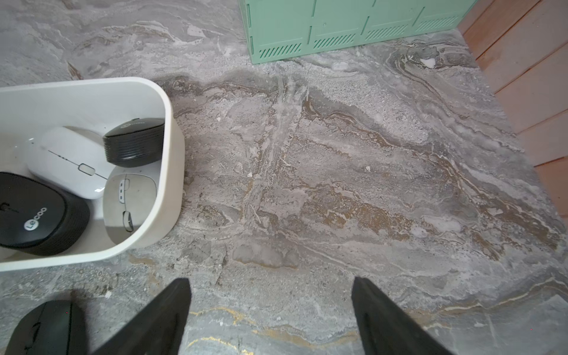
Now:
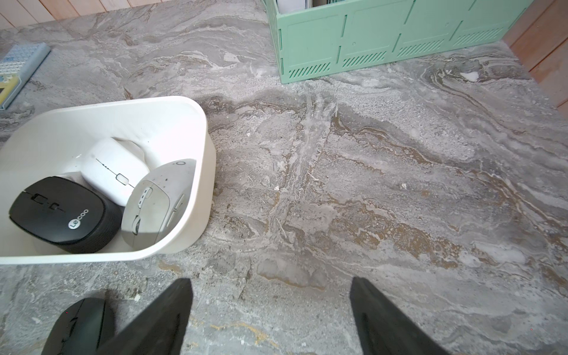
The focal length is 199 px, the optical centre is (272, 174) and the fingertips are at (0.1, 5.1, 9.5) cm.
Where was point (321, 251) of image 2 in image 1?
[294, 233]
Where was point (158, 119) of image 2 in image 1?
[115, 104]
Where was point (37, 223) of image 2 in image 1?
out of view
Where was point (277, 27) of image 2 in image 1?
[245, 2]
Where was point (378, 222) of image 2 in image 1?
[344, 203]
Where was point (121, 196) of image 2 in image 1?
[86, 188]
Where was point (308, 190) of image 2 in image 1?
[281, 175]
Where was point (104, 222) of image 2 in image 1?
[68, 219]
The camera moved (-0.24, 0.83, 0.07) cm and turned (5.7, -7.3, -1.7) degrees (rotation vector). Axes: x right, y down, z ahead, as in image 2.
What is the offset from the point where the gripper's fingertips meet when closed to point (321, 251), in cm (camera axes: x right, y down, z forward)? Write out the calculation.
In image 1: (294, 233)
Lens distortion: small
Corrected for the turn = (294, 233) rotated by (-5.7, 7.3, 1.7) degrees = (319, 258)
Parallax in y = 258 - 251 = 7 px, too small to triangulate
Estimated depth ≈ 20.7 cm
Right of the camera ≈ 5.1 cm
Down from the camera ≈ 7.4 cm
From the fingertips = (right, down, depth) - fingertips = (5.1, 7.4, 20.7) - (0.1, 5.1, 9.5) = (5.0, 2.3, 11.2) cm
Between the fingers? no
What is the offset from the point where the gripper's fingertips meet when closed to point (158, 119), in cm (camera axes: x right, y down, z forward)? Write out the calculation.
In image 1: (115, 104)
Lens distortion: small
Corrected for the turn = (115, 104) rotated by (-5.7, 7.3, 1.7) degrees = (158, 127)
Parallax in y = 127 - 119 = 8 px, too small to triangulate
Estimated depth ≈ 26.5 cm
Right of the camera ≈ -15.2 cm
Down from the camera ≈ -6.9 cm
From the fingertips = (right, down, depth) - fingertips = (-15.2, -6.9, 26.5) - (0.1, 5.1, 9.5) = (-15.3, -12.0, 17.0) cm
Between the fingers? no
